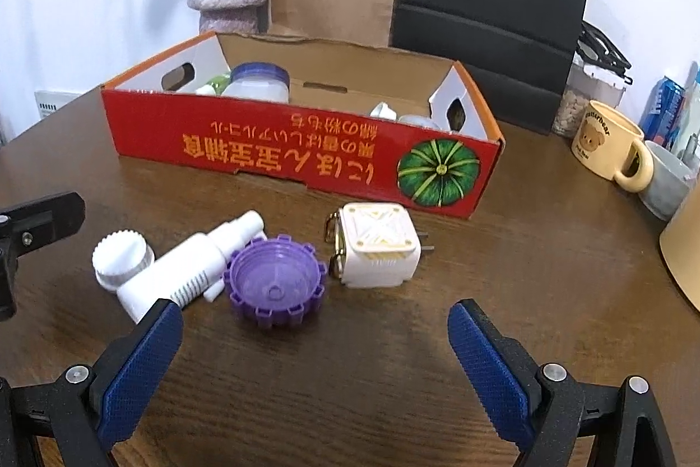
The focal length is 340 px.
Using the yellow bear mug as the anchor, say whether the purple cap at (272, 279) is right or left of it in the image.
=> left
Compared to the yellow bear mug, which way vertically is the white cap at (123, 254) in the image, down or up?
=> down
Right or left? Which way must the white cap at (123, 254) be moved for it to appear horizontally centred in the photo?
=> right
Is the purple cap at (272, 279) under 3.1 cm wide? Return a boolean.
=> false
